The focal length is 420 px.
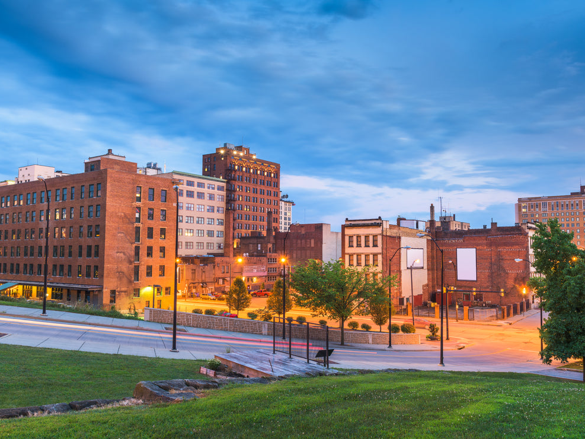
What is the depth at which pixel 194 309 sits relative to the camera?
5859cm

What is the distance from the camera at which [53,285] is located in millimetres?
66707

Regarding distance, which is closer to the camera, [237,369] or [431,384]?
[431,384]

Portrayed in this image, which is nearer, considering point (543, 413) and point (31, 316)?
point (543, 413)

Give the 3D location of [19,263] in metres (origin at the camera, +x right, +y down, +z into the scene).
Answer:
(-49.53, 7.91, 75.48)

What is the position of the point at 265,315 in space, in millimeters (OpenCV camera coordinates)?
(-2859, 10089, 43817)

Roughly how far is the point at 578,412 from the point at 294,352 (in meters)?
20.9

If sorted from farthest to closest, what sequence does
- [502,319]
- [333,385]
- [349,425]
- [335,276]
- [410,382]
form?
[502,319] → [335,276] → [410,382] → [333,385] → [349,425]

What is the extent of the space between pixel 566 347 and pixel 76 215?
6593cm

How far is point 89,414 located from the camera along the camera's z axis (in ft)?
31.2

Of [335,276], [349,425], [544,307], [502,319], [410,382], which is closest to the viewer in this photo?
[349,425]

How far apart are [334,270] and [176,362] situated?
938 inches

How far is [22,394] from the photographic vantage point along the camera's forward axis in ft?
40.3

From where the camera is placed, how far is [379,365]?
2949 cm

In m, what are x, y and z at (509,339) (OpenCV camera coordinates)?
(24.75, 13.71, 48.04)

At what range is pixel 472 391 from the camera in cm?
1384

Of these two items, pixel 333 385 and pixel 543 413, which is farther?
pixel 333 385

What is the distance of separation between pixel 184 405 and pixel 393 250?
2584 inches

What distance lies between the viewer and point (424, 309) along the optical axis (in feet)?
237

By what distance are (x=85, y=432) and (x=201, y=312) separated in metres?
46.1

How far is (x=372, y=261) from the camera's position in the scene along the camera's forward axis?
235ft

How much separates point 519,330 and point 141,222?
57470 millimetres

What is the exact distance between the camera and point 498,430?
9.22 m
